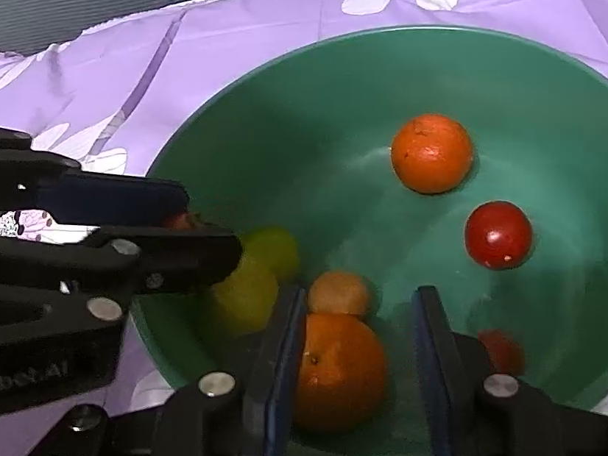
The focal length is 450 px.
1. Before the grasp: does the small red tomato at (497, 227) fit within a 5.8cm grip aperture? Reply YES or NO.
YES.
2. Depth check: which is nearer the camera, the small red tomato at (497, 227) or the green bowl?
The small red tomato is the nearer one.
